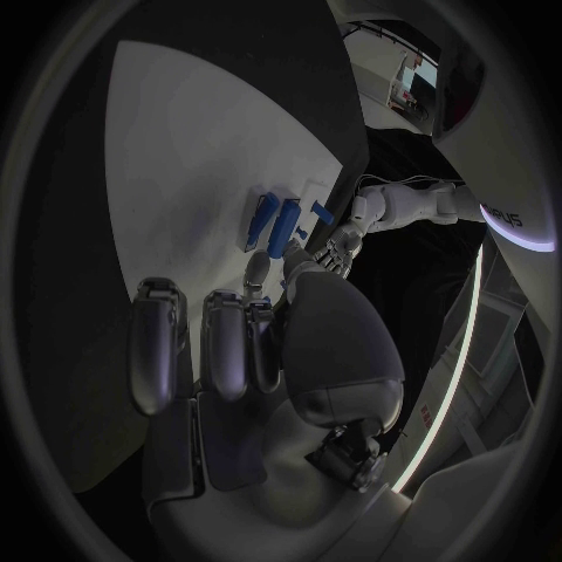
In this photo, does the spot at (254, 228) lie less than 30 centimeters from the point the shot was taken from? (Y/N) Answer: Y.
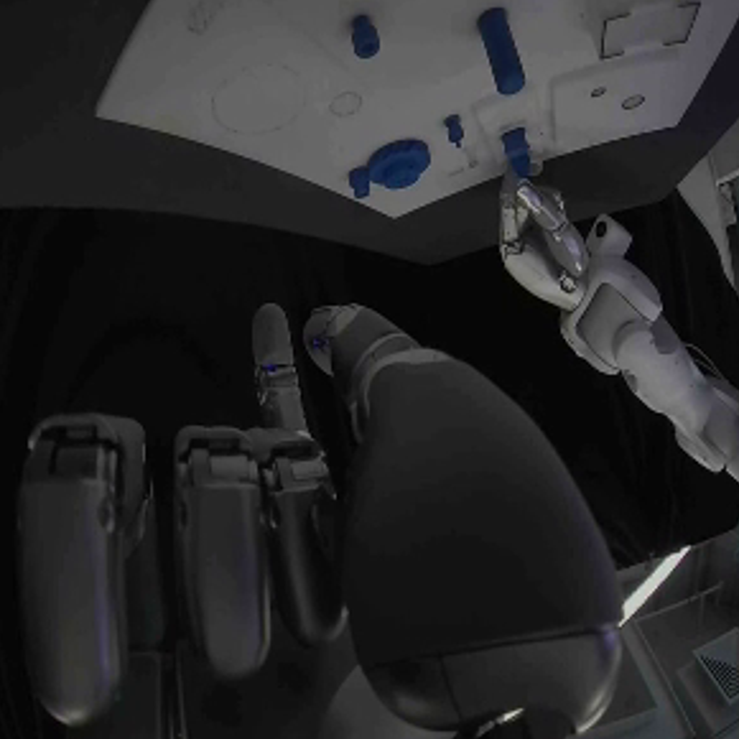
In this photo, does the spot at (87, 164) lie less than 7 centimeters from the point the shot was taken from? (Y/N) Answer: N.
